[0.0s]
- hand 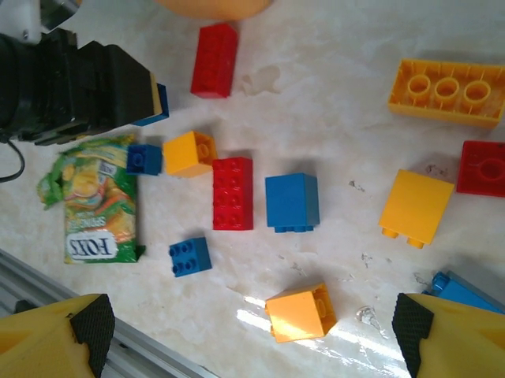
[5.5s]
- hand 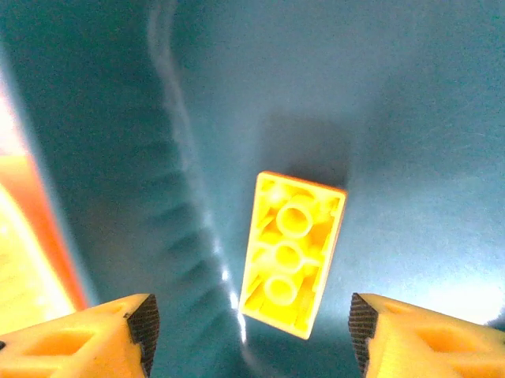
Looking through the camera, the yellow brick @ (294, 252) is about 12.3 cm away.
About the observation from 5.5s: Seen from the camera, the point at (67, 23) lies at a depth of 10.8 cm.
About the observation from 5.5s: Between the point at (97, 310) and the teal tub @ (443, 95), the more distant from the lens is the teal tub @ (443, 95).
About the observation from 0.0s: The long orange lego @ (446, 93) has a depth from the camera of 19.7 cm.
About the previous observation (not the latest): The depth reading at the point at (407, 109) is 20.7 cm.
